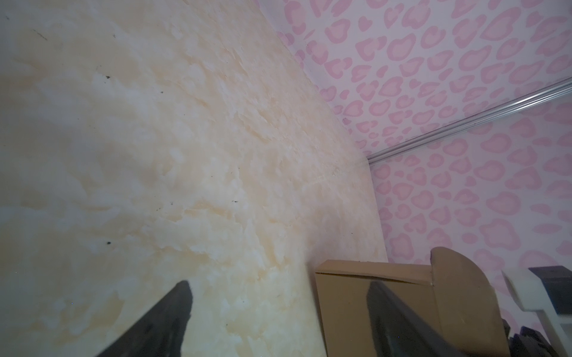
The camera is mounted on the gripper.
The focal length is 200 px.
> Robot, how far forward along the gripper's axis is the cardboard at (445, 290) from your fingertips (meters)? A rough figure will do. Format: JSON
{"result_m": 0.07}
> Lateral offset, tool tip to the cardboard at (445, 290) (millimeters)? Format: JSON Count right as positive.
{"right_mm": 164}
